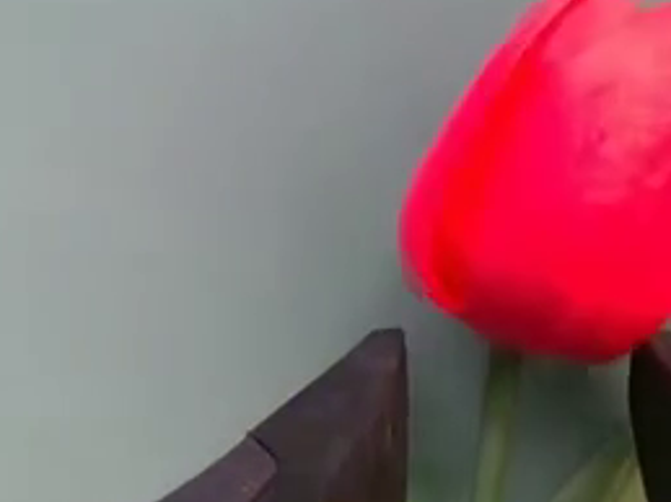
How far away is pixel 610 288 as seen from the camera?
0.093 m

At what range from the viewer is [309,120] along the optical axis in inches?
4.73

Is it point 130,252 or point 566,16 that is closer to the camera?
point 566,16

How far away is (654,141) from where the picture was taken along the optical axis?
89 millimetres

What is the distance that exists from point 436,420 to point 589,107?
0.055 meters

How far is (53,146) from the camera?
0.134 m

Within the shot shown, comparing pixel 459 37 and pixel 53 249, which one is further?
pixel 53 249

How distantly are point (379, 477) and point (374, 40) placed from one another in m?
0.061

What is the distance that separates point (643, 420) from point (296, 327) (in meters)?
0.053

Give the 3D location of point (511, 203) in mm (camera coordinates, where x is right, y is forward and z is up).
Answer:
(20, 95, 6)

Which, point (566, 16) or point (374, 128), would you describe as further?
point (374, 128)

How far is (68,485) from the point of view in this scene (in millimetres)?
147

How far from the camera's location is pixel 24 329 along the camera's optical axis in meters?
0.143

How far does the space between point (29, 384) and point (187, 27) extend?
0.211ft

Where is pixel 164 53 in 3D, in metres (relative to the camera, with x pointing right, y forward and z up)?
(-0.024, 0.125, 0.029)

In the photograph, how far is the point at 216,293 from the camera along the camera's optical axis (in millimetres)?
131

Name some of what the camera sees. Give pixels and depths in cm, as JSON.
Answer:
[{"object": "red tulip", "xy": [594, 156], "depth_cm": 9.1}]

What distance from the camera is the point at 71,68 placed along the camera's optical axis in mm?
130
